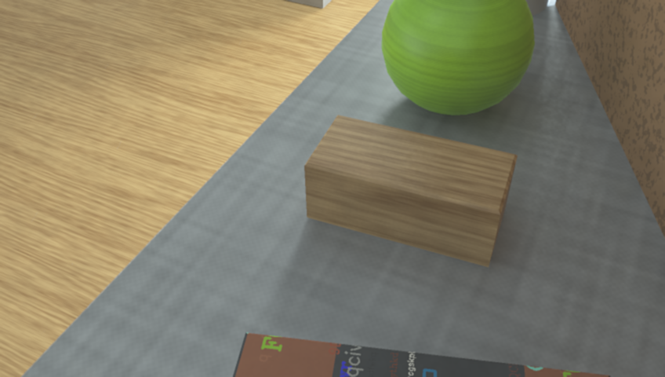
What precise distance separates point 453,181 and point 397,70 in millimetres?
69

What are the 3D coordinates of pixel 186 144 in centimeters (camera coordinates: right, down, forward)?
(-32.8, -9.9, 144.4)

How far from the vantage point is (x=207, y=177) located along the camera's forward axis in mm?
1359

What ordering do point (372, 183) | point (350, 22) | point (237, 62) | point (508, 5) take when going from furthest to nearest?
point (350, 22)
point (237, 62)
point (508, 5)
point (372, 183)

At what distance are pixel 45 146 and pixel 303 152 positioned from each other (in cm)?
134.3

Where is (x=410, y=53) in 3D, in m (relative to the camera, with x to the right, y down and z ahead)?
(0.030, -0.052, 0.248)

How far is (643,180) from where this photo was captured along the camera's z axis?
24.0cm

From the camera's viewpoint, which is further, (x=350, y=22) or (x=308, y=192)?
(x=350, y=22)

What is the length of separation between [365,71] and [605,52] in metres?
0.11

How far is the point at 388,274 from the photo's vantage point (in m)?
0.21

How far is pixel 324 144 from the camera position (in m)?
0.22

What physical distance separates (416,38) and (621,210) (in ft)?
0.32

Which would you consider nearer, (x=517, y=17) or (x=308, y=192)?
(x=308, y=192)

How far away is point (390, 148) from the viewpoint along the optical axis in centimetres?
22.0

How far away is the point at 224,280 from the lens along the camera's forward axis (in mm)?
211

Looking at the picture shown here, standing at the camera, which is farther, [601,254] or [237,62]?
[237,62]

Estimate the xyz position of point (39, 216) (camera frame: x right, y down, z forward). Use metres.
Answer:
(-0.581, 0.055, 1.276)

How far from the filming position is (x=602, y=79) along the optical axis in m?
0.28

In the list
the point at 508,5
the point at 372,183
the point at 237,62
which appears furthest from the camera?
the point at 237,62

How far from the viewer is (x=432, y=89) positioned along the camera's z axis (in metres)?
0.25

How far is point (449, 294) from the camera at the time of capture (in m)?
0.21

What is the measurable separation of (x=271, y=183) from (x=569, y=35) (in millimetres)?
182
